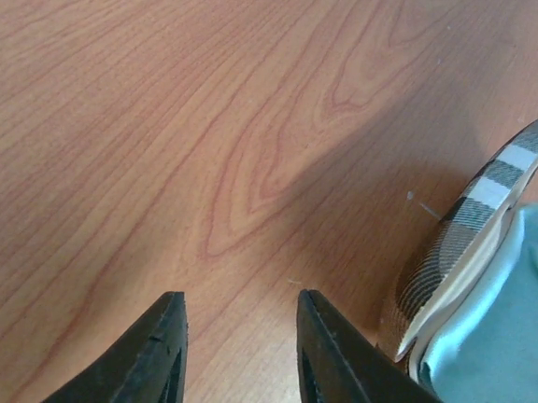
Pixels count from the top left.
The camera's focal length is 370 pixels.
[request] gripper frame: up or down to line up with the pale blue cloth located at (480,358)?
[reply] down
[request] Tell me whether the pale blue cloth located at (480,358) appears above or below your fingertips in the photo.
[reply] below
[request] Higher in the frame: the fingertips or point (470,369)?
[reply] the fingertips
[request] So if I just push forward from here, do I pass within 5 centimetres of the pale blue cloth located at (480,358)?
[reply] no
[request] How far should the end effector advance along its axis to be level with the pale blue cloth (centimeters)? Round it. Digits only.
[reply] 4
